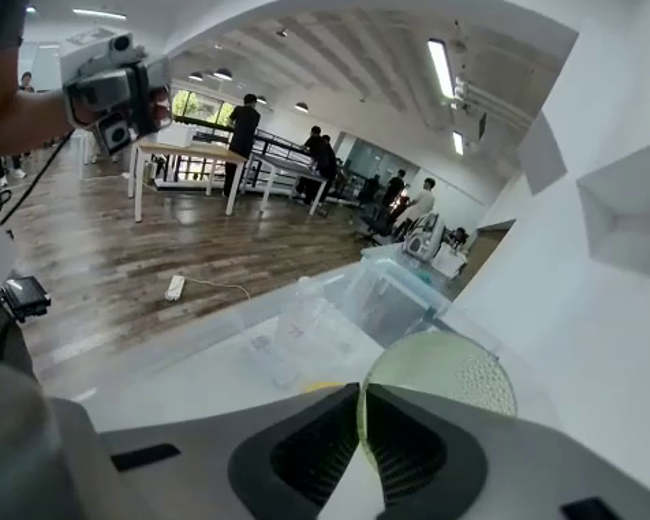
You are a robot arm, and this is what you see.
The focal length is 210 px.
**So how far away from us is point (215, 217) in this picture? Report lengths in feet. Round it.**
8 ft

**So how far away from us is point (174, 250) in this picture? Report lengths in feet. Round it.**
6 ft

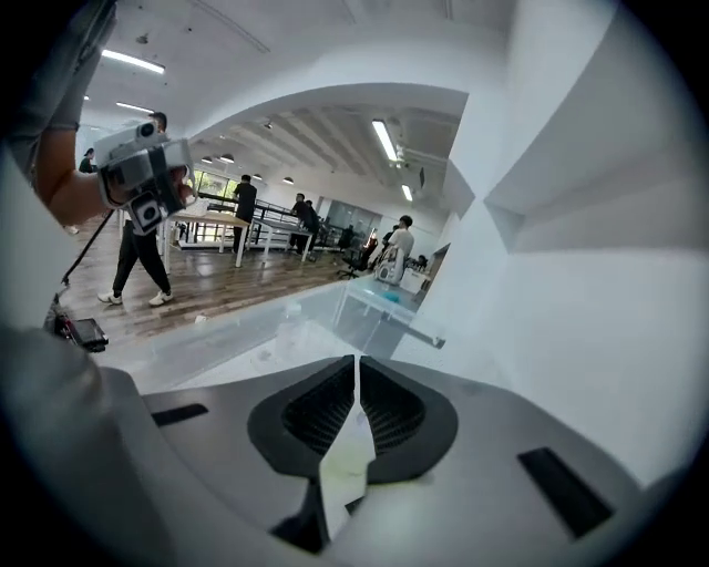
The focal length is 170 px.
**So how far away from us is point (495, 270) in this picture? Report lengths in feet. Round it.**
2 ft

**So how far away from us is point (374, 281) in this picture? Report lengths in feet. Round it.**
6 ft

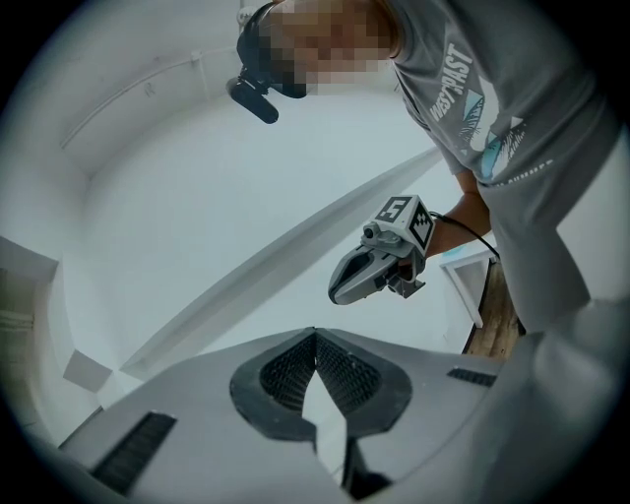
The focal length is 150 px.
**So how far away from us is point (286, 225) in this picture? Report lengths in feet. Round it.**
2 ft

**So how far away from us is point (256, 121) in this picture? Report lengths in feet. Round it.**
2 ft

